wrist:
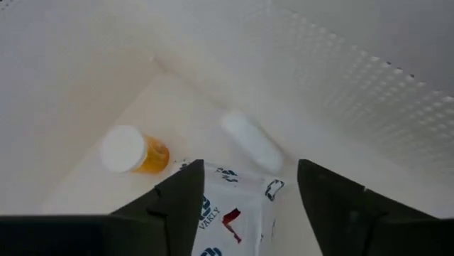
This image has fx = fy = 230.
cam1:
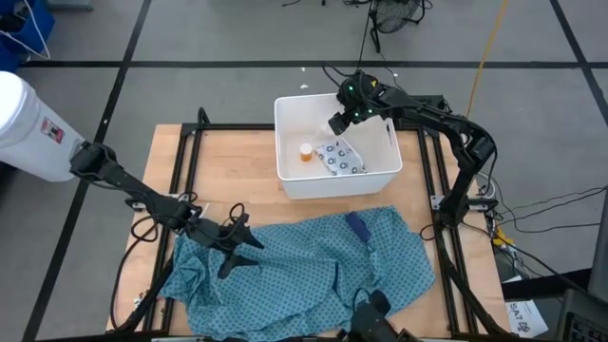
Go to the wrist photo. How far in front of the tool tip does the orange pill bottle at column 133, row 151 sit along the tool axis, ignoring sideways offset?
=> 10.0 centimetres.
